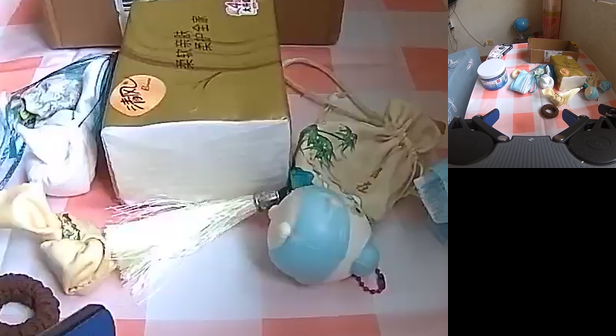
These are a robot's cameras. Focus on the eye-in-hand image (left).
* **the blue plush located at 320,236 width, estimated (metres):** 0.049
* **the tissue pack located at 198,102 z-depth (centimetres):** 28.3
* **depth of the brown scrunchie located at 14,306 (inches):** 10.3
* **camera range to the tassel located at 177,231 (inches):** 11.9
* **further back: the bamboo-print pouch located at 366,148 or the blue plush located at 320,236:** bamboo-print pouch
